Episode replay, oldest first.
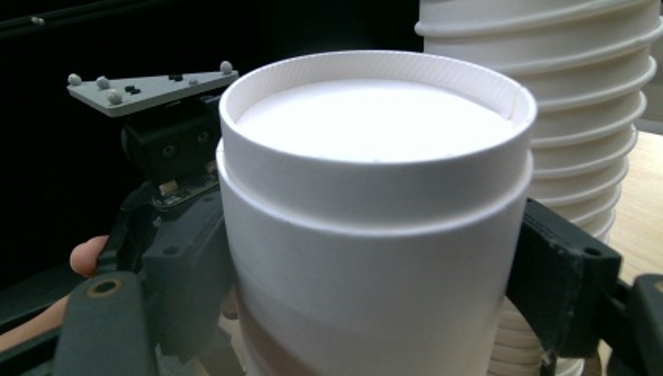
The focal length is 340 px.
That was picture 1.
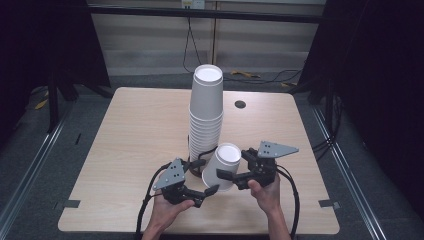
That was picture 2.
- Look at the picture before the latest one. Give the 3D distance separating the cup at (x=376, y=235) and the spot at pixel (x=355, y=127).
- ~3.1 centimetres
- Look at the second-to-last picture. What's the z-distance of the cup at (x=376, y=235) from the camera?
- ~5.3 centimetres
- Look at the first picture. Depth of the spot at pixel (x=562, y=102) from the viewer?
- ~11.7 centimetres
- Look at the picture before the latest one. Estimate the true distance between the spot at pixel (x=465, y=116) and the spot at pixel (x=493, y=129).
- ~0.8 centimetres
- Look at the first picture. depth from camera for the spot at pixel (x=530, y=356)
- ~18.0 centimetres
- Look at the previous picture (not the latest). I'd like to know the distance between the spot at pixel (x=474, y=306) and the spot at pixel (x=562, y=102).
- ~8.9 centimetres
